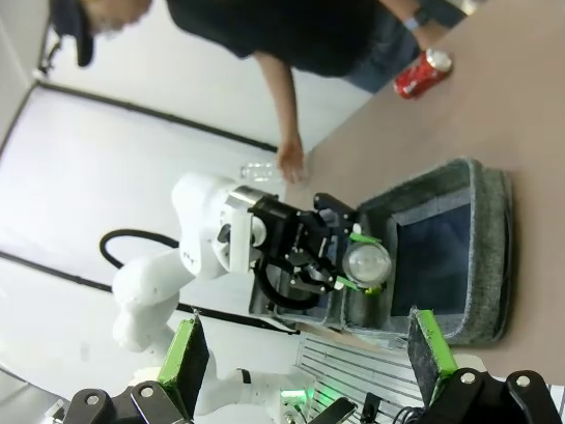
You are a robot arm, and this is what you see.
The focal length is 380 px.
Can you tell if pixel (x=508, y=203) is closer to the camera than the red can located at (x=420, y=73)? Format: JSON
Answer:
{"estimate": true}
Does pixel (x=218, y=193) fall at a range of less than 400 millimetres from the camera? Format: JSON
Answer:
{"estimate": false}
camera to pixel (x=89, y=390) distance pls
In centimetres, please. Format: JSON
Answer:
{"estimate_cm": 9.1}
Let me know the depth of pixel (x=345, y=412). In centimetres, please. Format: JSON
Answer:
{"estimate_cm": 74.1}
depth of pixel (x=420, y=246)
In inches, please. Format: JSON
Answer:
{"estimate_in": 22.6}
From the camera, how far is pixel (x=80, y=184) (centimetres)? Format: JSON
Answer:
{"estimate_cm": 159.1}
